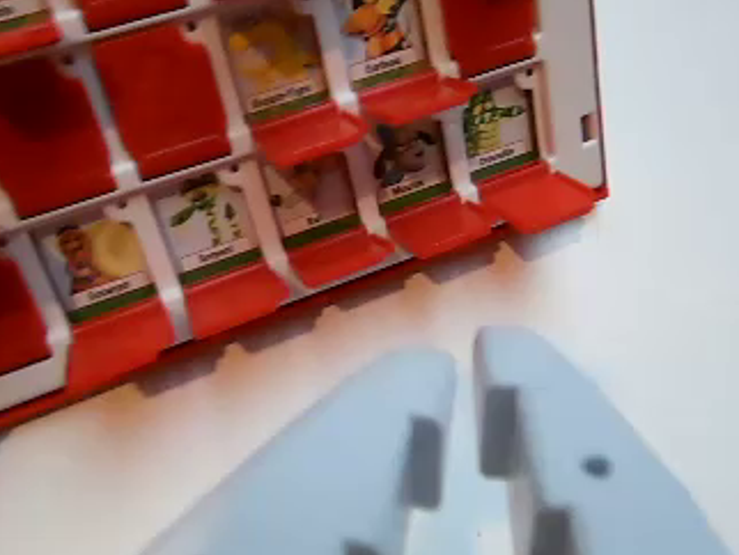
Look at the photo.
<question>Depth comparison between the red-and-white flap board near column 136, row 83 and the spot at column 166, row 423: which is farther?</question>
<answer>The spot at column 166, row 423</answer>
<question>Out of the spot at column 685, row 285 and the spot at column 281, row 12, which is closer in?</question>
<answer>The spot at column 281, row 12</answer>
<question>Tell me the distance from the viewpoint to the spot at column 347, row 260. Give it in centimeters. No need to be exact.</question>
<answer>23 centimetres</answer>
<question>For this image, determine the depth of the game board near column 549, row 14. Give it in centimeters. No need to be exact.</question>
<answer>23 centimetres</answer>
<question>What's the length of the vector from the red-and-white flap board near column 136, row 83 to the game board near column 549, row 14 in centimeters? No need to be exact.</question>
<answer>12 centimetres</answer>
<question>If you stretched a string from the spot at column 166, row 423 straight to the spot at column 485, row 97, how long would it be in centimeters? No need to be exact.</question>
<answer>14 centimetres</answer>
